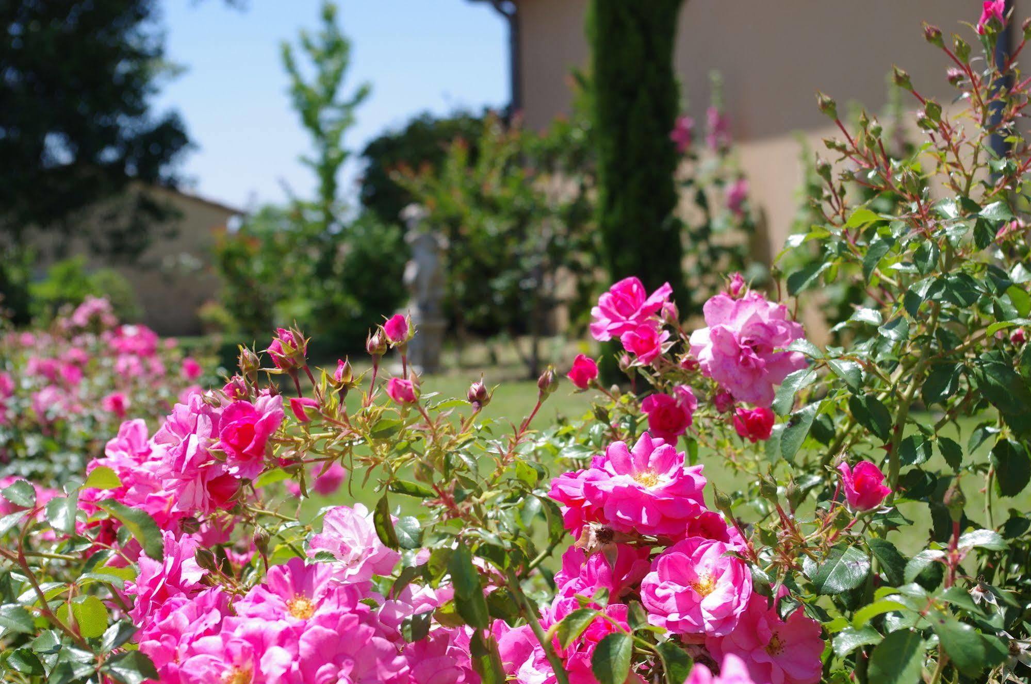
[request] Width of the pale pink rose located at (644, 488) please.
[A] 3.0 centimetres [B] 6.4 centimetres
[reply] [B] 6.4 centimetres
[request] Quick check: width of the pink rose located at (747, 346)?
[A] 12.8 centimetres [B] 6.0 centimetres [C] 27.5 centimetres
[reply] [B] 6.0 centimetres
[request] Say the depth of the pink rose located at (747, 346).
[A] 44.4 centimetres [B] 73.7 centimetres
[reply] [B] 73.7 centimetres
